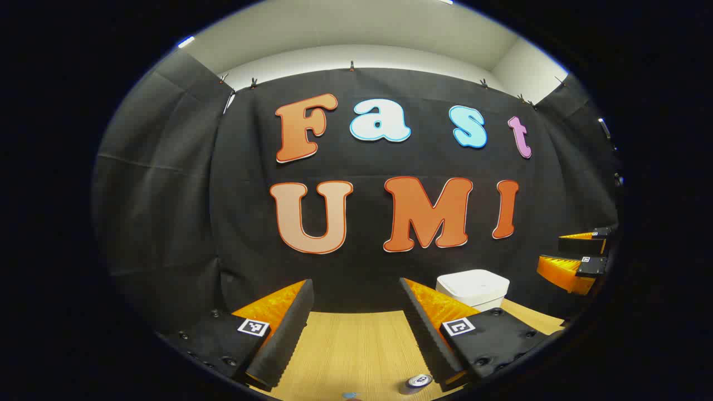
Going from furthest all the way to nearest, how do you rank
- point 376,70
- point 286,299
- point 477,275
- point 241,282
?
point 376,70 → point 241,282 → point 477,275 → point 286,299

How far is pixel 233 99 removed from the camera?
2.106ft

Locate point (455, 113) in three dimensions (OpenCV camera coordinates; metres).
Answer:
(0.447, -0.460, 0.618)

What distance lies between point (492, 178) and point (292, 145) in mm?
814

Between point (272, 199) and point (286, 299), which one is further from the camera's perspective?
point (272, 199)

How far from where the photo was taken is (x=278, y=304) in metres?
0.094

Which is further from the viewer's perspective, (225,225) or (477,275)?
(225,225)

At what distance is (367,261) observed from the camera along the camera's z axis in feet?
1.913

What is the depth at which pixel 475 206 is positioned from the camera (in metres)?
0.570

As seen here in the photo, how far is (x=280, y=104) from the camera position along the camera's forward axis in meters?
0.648

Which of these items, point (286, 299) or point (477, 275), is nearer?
point (286, 299)

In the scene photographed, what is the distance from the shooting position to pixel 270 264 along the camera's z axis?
581mm

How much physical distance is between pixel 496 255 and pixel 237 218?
1.060m

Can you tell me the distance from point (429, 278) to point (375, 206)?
0.380 metres

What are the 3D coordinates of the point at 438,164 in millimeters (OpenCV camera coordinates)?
(301, -162, 589)

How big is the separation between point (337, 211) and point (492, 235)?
633 mm

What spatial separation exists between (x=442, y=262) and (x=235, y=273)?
0.794 metres

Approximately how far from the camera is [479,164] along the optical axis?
1.911ft

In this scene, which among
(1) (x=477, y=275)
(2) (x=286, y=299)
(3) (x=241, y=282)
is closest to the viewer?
(2) (x=286, y=299)

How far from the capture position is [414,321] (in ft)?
0.297

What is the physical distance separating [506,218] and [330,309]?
2.771ft

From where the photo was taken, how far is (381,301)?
1.934 feet

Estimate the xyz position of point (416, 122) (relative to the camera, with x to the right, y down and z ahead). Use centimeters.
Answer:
(24.2, -36.7, 61.7)
